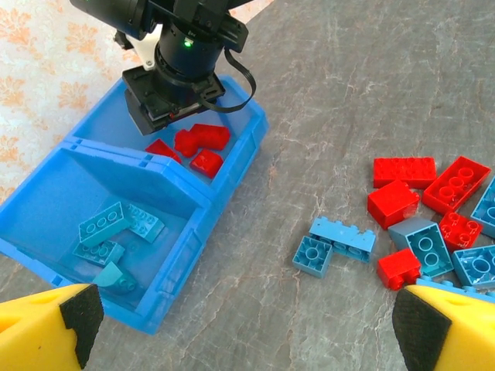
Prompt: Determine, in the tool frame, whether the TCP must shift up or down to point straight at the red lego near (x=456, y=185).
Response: down

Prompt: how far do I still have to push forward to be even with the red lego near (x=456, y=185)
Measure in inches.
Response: about 8.9 in

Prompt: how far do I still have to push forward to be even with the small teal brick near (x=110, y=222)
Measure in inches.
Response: about 10.5 in

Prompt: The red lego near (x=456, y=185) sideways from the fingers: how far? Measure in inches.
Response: right by 8.9 in

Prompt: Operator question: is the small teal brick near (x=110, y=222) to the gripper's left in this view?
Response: yes

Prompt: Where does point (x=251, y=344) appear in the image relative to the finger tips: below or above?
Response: below

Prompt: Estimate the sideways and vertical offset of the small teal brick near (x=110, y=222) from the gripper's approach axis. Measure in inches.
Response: left by 7.1 in, down by 5.7 in

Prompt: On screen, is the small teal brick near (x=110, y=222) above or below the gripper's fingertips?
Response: above

